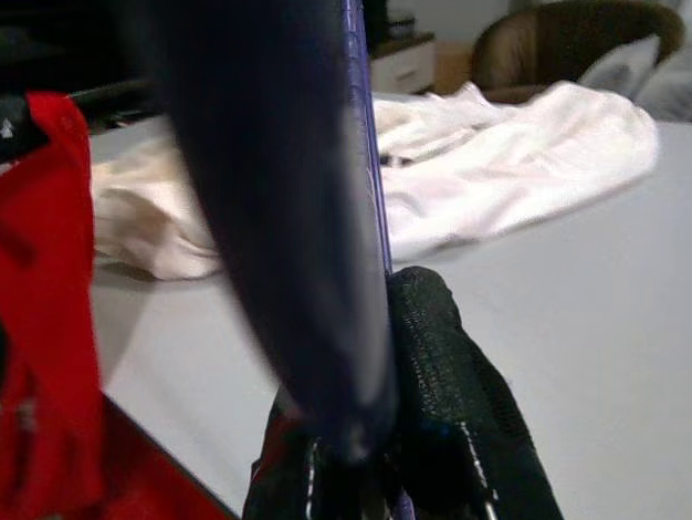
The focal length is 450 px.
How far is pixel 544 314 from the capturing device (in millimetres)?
313

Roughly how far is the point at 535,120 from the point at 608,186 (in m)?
0.22

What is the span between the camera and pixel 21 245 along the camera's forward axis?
26.2 cm

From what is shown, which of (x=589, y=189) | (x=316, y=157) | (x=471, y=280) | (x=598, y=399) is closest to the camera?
(x=316, y=157)

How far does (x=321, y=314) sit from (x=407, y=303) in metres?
0.02

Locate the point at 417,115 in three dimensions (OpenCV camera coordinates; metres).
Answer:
(0.110, -0.221, 0.680)

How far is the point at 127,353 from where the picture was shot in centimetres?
30.4

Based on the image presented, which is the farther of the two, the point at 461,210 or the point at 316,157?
the point at 461,210

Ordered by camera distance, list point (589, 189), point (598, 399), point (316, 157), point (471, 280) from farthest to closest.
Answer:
point (589, 189), point (471, 280), point (598, 399), point (316, 157)

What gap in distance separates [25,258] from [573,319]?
0.35 m

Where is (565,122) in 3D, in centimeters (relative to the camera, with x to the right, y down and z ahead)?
(31.1, -19.5, 62.4)

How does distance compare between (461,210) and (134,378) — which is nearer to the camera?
(134,378)

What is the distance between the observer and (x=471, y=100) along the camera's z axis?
734 mm

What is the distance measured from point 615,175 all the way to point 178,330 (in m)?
0.47

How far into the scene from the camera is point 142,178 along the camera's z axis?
1.410 feet

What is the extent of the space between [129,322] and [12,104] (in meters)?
0.16

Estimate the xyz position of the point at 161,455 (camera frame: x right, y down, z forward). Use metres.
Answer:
(-0.099, 0.105, 0.242)

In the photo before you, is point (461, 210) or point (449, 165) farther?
point (449, 165)

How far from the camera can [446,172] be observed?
501 millimetres

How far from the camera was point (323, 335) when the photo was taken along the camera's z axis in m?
0.07

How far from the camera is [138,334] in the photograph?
32.0 centimetres

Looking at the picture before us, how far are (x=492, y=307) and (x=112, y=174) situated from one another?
391 mm

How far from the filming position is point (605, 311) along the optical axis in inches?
12.31
